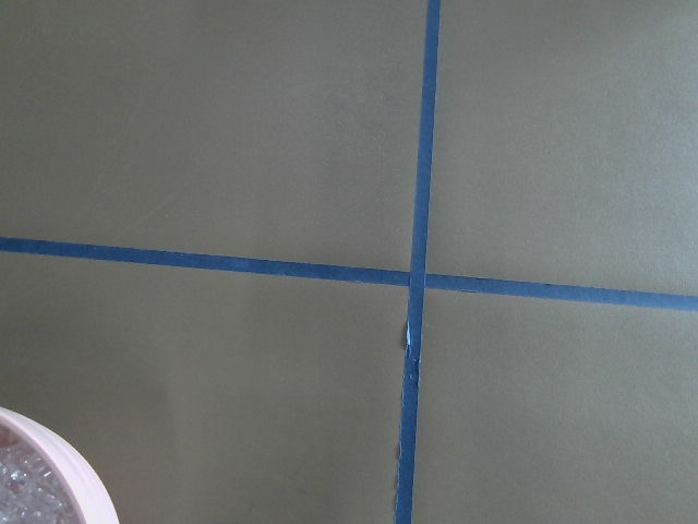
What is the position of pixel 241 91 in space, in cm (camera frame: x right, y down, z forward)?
(-8.1, -12.6, 37.4)

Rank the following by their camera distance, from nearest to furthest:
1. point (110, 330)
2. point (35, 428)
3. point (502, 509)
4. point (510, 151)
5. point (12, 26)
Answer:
1. point (35, 428)
2. point (502, 509)
3. point (110, 330)
4. point (510, 151)
5. point (12, 26)

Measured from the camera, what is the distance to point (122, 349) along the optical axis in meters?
0.329

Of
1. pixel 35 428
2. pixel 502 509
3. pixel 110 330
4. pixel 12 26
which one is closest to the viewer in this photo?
pixel 35 428

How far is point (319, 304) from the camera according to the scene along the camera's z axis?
337 millimetres

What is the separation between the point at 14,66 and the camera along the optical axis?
37.9cm

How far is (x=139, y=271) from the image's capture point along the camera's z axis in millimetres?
342

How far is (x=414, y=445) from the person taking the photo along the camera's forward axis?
31.6cm

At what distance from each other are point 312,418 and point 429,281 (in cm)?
11.8

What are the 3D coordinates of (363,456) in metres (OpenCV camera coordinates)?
(0.008, 0.123, 0.315)

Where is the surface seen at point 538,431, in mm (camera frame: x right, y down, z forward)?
(119, 108, 319)

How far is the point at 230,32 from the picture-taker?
0.387 metres

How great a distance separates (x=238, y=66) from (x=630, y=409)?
0.363 meters

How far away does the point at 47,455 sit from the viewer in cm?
22.4

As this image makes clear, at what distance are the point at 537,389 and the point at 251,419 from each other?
0.184 metres

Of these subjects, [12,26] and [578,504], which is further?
[12,26]

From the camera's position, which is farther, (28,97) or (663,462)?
(28,97)

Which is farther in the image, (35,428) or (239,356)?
(239,356)

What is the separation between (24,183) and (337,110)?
22.9 centimetres

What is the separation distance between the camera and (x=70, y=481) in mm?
222

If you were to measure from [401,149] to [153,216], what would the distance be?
0.596 ft

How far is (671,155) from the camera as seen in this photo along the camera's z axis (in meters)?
0.364

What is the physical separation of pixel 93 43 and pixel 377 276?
0.282 metres
